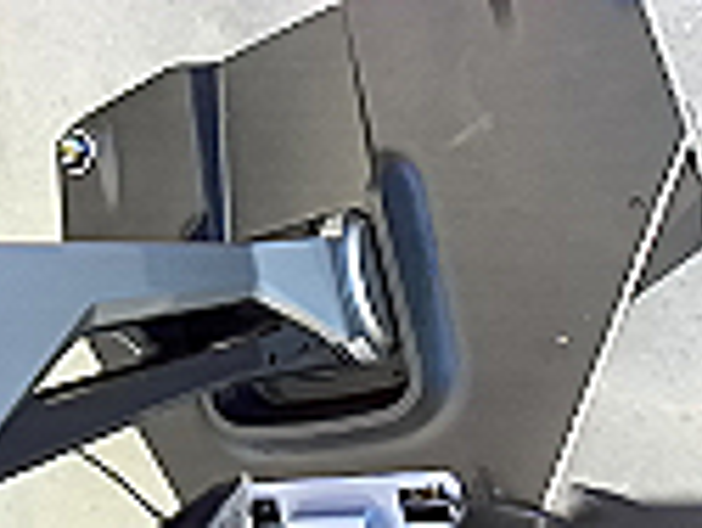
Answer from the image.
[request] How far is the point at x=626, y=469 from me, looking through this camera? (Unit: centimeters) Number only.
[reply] 64.1
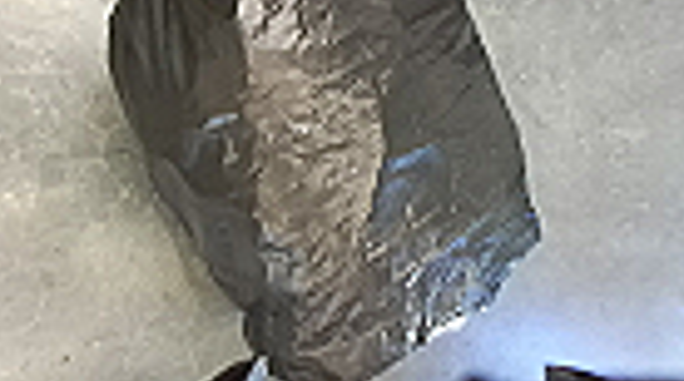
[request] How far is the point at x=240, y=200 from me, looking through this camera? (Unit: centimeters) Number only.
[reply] 26.1
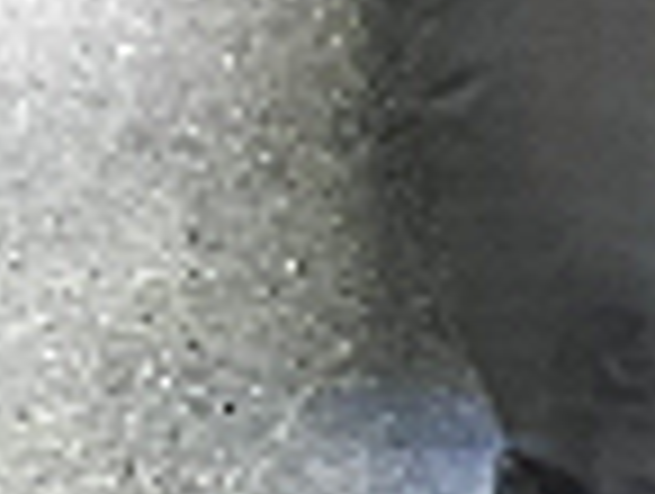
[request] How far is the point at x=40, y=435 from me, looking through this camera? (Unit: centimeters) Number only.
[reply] 19.3
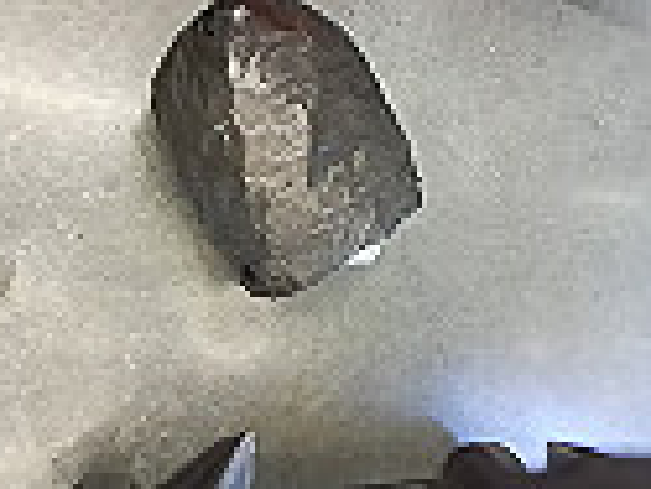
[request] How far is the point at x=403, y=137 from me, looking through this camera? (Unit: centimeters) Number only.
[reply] 64.6
